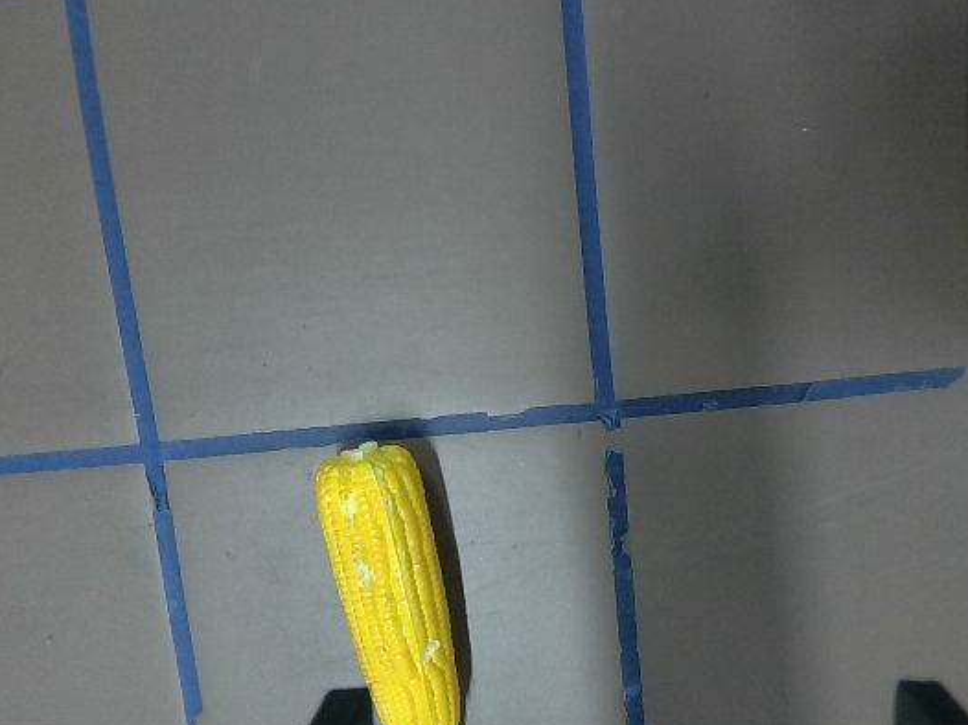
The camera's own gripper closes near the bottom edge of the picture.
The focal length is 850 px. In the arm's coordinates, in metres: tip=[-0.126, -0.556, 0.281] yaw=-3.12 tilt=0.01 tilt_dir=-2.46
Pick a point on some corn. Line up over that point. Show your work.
Corn: pixel (374, 514)
Going straight down, the gripper lands at: (582, 451)
Offset right in the picture ≈ -0.100 m
Offset up in the picture ≈ -0.020 m
Picture right, in the arm's axes = (cos(yaw), sin(yaw)) = (cos(-3.12), sin(-3.12)) = (-1.000, -0.022)
Picture up, in the arm's axes = (-sin(yaw), cos(yaw)) = (0.022, -1.000)
Move = offset right · picture right + offset up · picture up = -0.100 · (-1.000, -0.022) + (-0.020) · (0.022, -1.000) = (0.100, 0.022) m
New position = tip + move = (-0.126, -0.556) + (0.100, 0.022) = (-0.026, -0.534) m
Length of the move = √(0.100² + 0.022²) = 0.102 m
Lined up already (within 0.02 m)? 0.102 ≥ 0.02, so no
